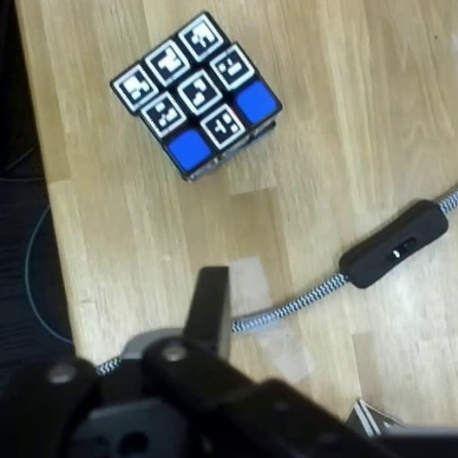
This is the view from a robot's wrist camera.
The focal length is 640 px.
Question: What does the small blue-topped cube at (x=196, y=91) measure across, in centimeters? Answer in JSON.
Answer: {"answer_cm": 5.4}

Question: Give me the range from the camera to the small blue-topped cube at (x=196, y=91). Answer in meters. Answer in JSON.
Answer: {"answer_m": 0.281}

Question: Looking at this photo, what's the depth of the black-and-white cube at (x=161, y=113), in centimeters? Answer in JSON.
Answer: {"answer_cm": 28.0}

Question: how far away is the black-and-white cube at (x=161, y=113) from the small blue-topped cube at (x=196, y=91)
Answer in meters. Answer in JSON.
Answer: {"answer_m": 0.018}

